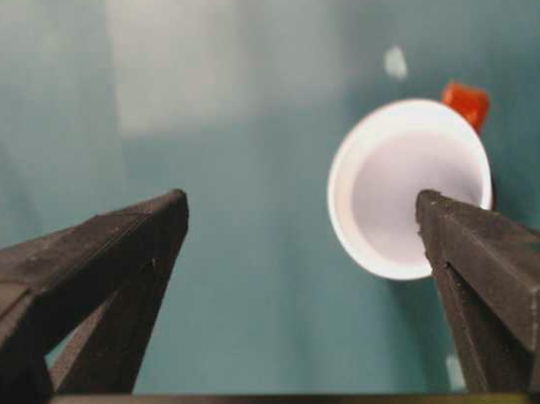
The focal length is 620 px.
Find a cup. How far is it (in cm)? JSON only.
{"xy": [413, 144], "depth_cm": 32.2}
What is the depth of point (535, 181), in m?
0.365
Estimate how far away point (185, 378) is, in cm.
37.9
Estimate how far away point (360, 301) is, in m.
0.370
